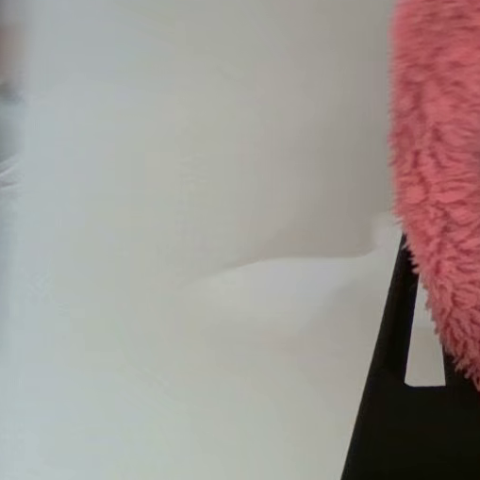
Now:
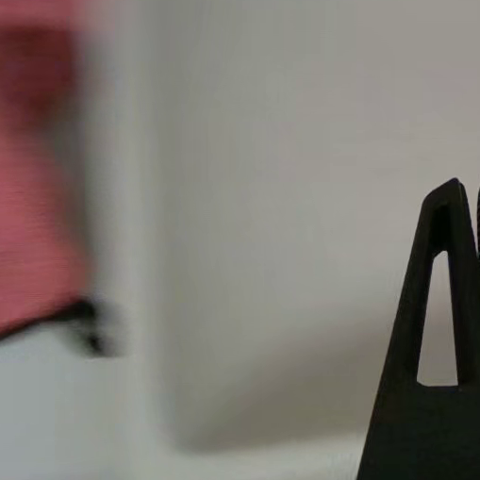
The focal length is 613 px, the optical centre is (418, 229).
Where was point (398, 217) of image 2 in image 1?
out of view
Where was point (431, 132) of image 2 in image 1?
out of view
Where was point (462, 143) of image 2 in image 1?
out of view
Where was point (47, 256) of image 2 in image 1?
out of view
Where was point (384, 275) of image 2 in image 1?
out of view
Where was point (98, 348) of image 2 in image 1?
out of view
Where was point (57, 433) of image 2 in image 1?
out of view
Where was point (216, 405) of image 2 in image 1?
out of view
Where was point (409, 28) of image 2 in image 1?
out of view
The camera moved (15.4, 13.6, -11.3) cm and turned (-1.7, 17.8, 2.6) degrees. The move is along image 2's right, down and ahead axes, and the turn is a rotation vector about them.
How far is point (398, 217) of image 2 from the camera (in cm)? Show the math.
In image 1: out of view, so can't triangulate
Estimated depth ≈ 35.4 cm
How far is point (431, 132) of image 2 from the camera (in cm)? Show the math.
In image 1: out of view, so can't triangulate
Estimated depth ≈ 36.4 cm
